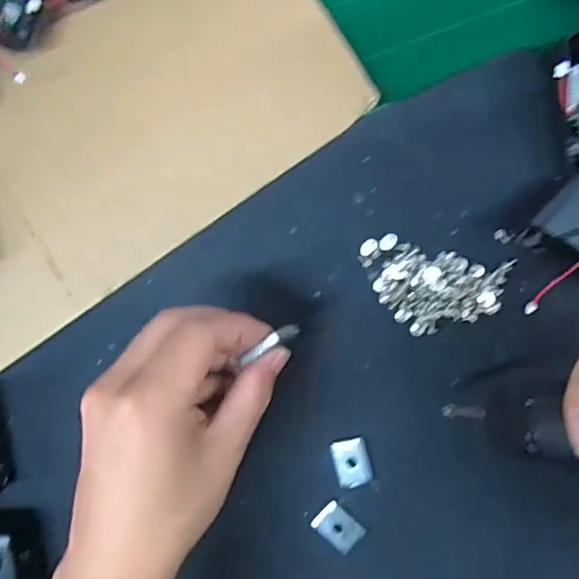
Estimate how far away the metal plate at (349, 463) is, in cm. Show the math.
Edges: (343, 440), (357, 488)
Physical span ≈ 3.0 cm
Apparent span = sqrt((357 - 343)^2 + (488 - 440)^2) = 50 px
Focal length ≈ 520 px
Distance = focal length * physical span / apparent span = 520 * 3.0 / 50 = 31.2 cm
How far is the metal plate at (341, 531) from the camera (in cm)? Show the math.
Edges: (319, 511), (356, 545)
Physical span ≈ 3.0 cm
Apparent span = sqrt((356 - 319)^2 + (545 - 511)^2) = 50 px
Distance = focal length * physical span / apparent span = 520 * 3.0 / 50 = 31.2 cm
